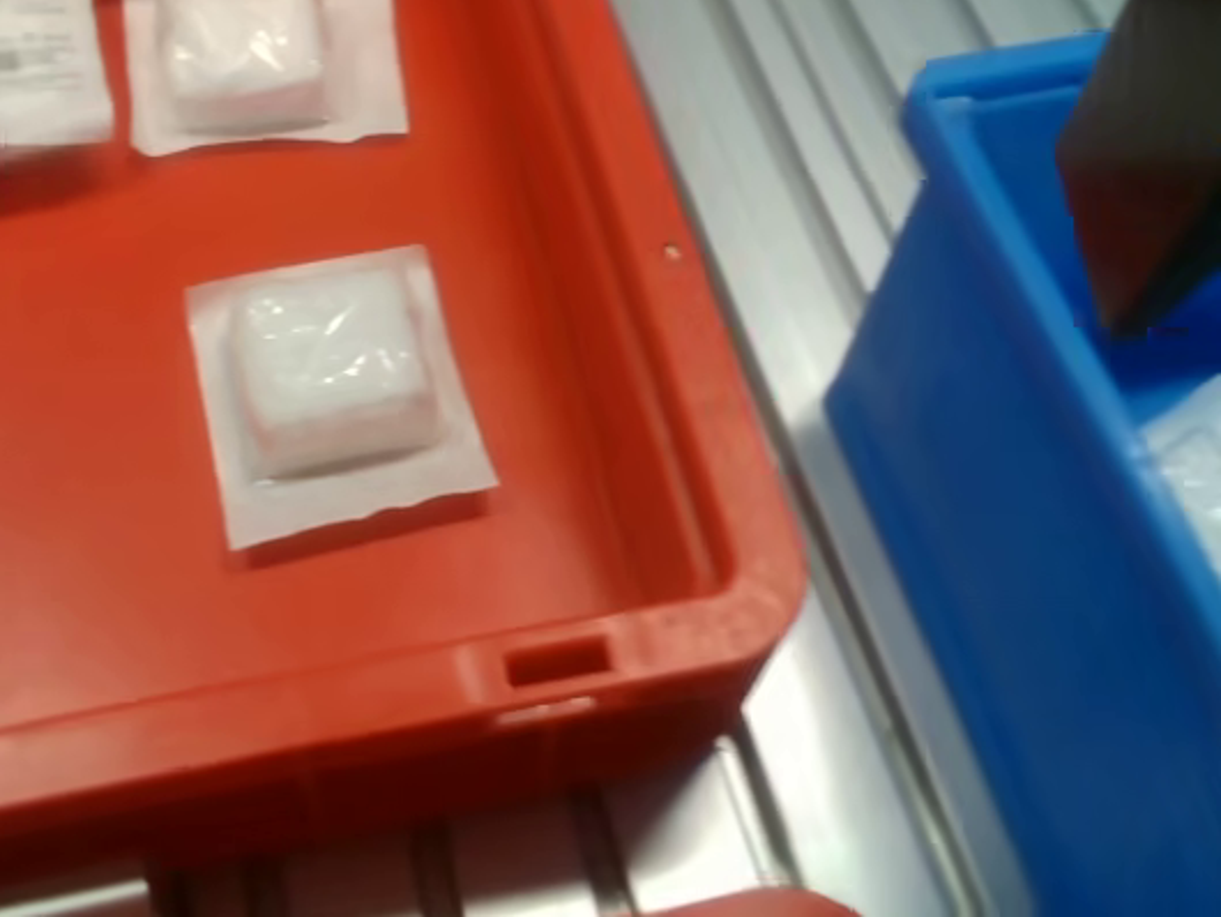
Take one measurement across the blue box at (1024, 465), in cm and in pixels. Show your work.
Actual span ~ 18.8 cm
Endpoints: (1024, 47), (1024, 858)
Span in the image = 858 - 47 = 811 px
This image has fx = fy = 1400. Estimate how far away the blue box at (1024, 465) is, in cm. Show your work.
Depth = focal length * actual span / span in the image = 1400 * 18.8 / 811 = 32.5 cm
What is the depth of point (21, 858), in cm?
28.7
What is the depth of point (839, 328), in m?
0.416
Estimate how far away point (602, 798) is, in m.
0.344
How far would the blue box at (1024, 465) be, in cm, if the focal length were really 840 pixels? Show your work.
Depth = focal length * actual span / span in the image = 840 * 18.8 / 811 = 19.5 cm
